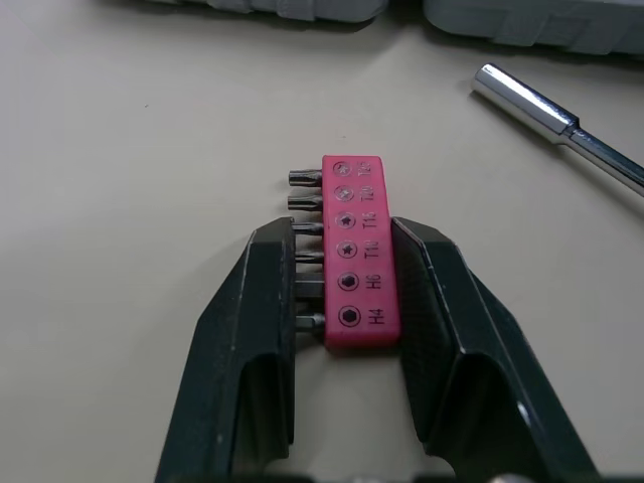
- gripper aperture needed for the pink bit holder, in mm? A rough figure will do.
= 15
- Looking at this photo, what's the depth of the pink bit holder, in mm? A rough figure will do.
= 90
